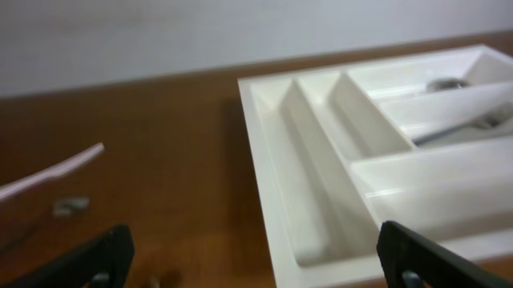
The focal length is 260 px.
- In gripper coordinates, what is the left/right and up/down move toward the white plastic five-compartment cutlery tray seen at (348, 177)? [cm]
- right: 8.8 cm / down: 6.7 cm
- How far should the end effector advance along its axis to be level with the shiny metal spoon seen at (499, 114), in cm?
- 27.8 cm
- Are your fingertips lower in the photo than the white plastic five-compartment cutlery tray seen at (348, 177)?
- yes
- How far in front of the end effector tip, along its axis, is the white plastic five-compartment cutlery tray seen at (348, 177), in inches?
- 5.6 in
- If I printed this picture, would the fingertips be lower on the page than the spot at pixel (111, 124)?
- yes
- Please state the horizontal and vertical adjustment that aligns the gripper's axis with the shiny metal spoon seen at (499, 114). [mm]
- right: 344 mm / down: 51 mm
